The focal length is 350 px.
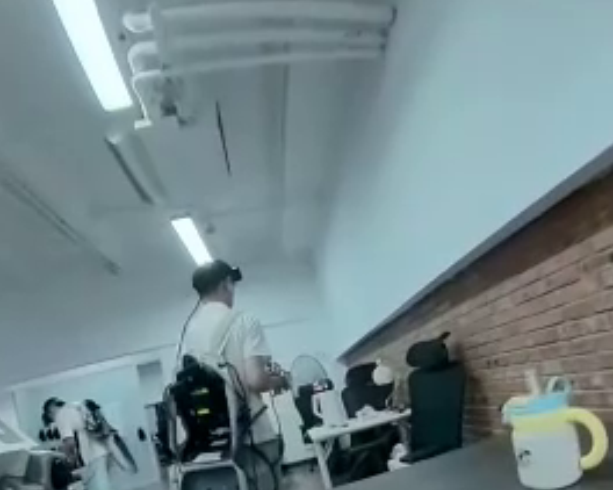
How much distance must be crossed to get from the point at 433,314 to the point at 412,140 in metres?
0.954

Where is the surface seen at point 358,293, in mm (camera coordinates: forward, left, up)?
(2991, -437, -403)

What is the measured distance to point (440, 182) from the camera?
59.46 inches

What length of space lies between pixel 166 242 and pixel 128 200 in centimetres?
100.7

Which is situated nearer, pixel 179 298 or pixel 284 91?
pixel 284 91

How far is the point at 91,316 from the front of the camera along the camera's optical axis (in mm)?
4724

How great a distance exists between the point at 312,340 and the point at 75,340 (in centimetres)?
331.5

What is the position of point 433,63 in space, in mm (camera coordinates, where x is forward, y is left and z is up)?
(1470, -490, 800)

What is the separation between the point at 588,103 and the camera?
2.382 ft

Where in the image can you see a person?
(210, 344)

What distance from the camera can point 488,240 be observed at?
3.976 ft

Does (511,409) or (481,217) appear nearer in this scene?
(511,409)

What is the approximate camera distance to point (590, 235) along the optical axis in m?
0.845

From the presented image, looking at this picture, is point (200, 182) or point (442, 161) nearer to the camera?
point (442, 161)

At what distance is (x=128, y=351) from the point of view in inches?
181.25

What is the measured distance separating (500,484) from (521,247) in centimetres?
92.4

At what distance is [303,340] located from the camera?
4666 millimetres

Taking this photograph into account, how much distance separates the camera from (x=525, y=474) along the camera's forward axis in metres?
0.424
